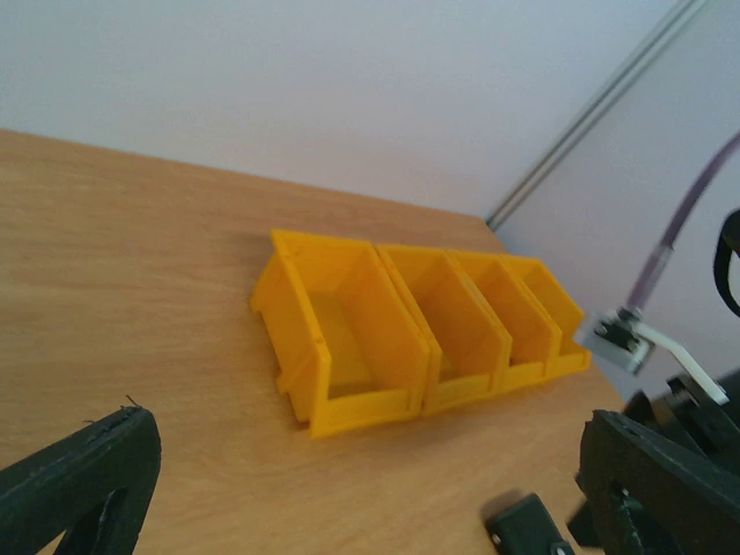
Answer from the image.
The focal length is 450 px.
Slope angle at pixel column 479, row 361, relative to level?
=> 90 degrees
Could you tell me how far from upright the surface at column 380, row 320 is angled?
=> 0 degrees
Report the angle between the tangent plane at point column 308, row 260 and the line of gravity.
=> 1 degree
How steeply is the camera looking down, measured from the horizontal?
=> 34 degrees
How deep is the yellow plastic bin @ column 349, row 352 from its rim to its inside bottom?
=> 77 mm
